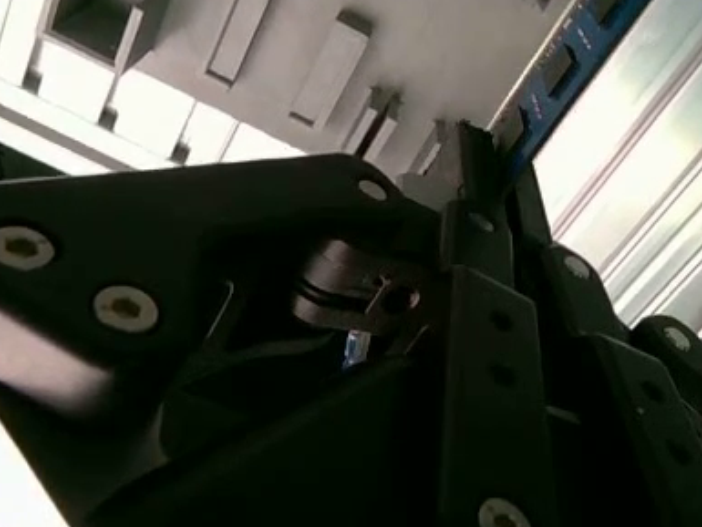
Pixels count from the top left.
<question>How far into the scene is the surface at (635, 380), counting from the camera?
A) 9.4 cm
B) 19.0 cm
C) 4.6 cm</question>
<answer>A</answer>
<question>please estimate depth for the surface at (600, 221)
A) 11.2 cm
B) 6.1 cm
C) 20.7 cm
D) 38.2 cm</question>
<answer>D</answer>
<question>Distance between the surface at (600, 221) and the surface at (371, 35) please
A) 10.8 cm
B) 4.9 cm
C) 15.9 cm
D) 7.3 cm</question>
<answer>C</answer>
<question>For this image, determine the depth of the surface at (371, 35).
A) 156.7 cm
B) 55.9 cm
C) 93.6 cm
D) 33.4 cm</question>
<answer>D</answer>
